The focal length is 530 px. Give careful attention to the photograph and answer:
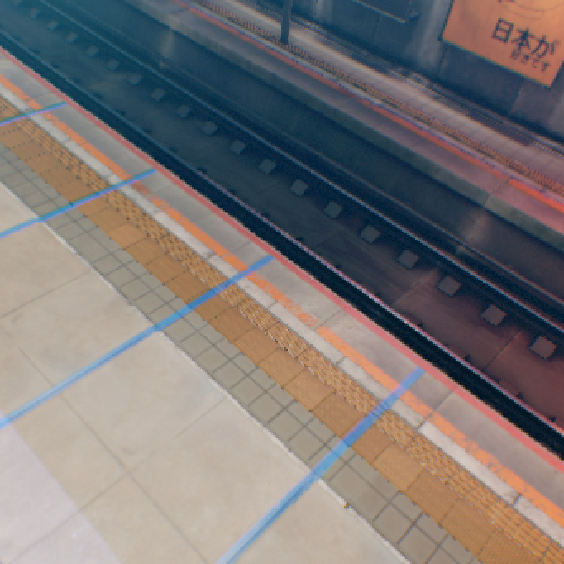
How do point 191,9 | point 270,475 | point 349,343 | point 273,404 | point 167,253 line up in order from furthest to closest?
point 191,9, point 167,253, point 349,343, point 273,404, point 270,475

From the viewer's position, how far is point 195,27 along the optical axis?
14725 millimetres

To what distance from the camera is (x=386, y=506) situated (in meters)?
5.97

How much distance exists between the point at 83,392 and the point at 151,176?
15.6 ft

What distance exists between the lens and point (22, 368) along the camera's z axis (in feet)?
22.0

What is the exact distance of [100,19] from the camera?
16.8 m

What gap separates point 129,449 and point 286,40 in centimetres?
1183

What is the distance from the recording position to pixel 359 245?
11123 mm

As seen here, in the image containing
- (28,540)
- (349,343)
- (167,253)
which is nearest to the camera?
(28,540)

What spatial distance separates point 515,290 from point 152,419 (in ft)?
25.9

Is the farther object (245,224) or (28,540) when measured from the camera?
(245,224)

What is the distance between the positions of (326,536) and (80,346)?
13.2ft

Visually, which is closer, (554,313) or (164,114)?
(554,313)

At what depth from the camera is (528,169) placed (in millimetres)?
11506

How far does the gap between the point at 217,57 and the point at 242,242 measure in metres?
7.75

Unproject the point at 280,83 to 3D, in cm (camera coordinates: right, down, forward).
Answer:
(-5, -473, 1333)

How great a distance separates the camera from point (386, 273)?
10611 mm

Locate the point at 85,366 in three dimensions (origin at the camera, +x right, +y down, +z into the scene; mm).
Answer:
(-2584, 1131, 6829)

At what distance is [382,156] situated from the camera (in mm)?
12195

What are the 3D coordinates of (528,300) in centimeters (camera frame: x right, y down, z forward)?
(496, 42, 1074)

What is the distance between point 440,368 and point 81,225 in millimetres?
6422

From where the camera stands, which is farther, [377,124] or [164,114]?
[164,114]

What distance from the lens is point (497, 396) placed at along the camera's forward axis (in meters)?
8.57
